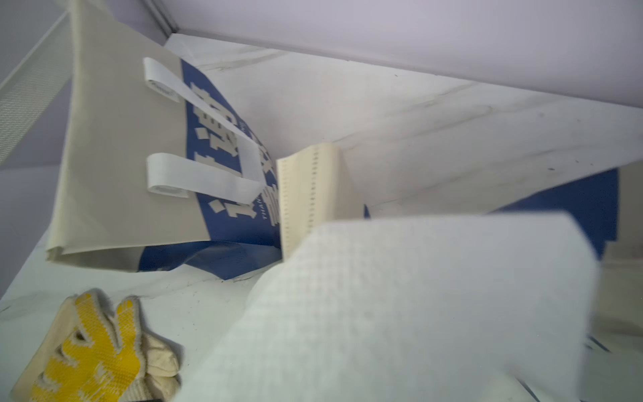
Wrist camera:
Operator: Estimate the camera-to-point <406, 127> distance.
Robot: About 398mm
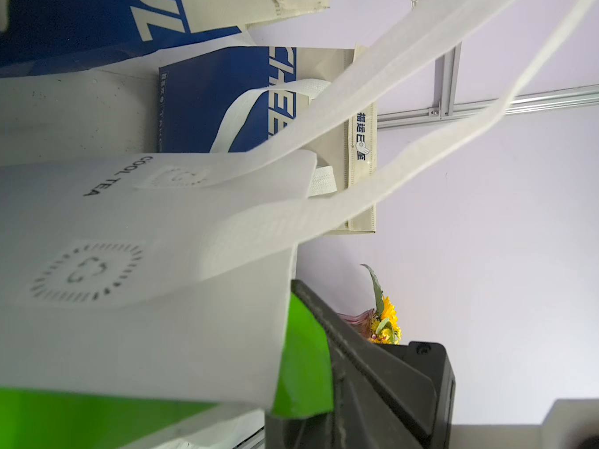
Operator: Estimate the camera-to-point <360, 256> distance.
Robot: About 789mm
